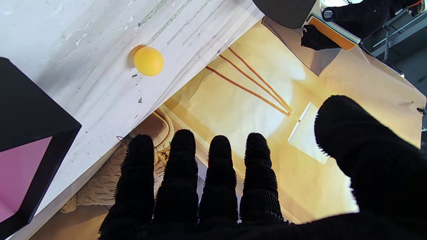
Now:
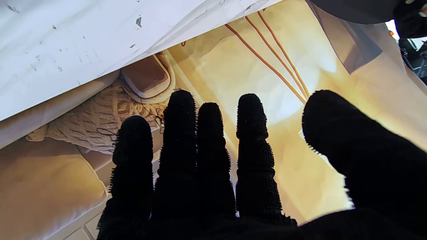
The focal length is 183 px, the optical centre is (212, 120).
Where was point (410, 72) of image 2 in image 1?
[371, 59]
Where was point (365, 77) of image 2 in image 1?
[332, 75]
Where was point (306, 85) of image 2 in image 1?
[283, 98]
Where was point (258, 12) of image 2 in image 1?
[228, 47]
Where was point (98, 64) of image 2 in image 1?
[113, 138]
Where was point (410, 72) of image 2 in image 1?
[372, 58]
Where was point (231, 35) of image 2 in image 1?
[210, 73]
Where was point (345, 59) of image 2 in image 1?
[311, 64]
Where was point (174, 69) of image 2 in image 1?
[170, 117]
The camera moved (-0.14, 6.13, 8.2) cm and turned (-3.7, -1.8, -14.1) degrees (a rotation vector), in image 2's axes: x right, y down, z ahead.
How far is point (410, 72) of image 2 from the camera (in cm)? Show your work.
Match in image 1: (372, 58)
Lens distortion: too large to triangulate
Estimated depth ≈ 90.6 cm
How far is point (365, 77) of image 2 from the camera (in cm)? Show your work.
Match in image 1: (332, 75)
Lens distortion: small
With the camera's turn undone = (332, 75) rotated by (3.7, 1.8, 14.1) degrees = (351, 94)
Parallax in y = 94 - 77 = 17 px
Pixels from centre = 94 - 120 = -26 px
Depth = (focal length · move down - pixels from centre · move ahead) / parallax = (183 · 6.13 - (-26) · 8.2) / 17 = (1121.79 - (-213.2)) / 17 = 1334.99 / 17 = 78.5 cm
